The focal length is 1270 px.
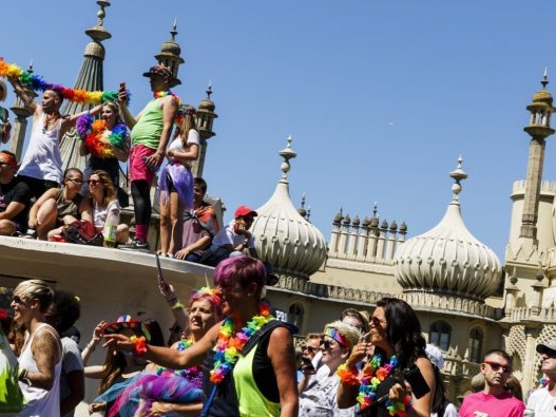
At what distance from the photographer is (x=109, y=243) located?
1008 cm

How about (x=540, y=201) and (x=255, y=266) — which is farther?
(x=540, y=201)

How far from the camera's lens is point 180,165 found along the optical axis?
10.5 metres

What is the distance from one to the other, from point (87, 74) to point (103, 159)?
30.8m

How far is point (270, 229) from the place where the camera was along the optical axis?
41.2 metres

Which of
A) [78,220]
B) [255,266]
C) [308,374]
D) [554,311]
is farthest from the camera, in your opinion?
[554,311]

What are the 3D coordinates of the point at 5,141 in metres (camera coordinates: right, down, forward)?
(-2.44, -0.60, 11.37)

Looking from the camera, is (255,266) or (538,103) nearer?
(255,266)

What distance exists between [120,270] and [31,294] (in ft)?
10.2

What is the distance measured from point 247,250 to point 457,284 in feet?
95.0

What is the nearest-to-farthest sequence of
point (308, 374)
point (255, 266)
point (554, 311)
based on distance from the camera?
point (255, 266) → point (308, 374) → point (554, 311)

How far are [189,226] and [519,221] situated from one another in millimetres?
32249

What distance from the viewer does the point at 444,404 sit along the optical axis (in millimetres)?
6966

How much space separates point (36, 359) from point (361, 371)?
1.74 meters

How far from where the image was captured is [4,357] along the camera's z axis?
6650 millimetres

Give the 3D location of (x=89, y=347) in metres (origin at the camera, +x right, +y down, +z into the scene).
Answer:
(-1.16, 0.86, 7.81)

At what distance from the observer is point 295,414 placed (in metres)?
5.64

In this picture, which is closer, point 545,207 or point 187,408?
point 187,408

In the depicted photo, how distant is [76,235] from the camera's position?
32.8ft

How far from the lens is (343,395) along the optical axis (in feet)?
21.6

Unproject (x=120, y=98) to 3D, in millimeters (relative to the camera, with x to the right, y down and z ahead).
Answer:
(-1352, -944, 10913)

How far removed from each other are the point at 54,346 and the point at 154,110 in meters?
4.01

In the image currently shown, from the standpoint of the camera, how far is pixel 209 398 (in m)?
5.90
